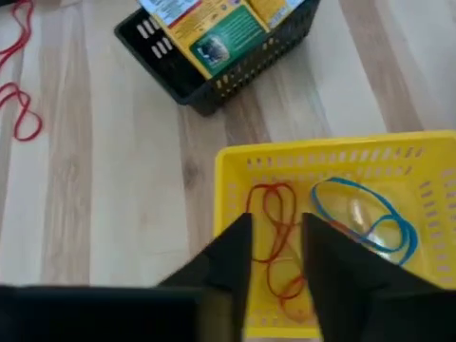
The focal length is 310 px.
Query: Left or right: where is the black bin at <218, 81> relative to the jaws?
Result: left
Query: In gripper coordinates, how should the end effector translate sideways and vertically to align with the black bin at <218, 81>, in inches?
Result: left by 1.3, then up by 1.5
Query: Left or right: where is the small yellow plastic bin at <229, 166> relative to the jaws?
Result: left
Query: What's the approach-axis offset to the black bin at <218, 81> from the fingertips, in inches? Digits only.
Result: 6.1
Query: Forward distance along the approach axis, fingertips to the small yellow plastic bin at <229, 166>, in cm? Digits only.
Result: 10.4
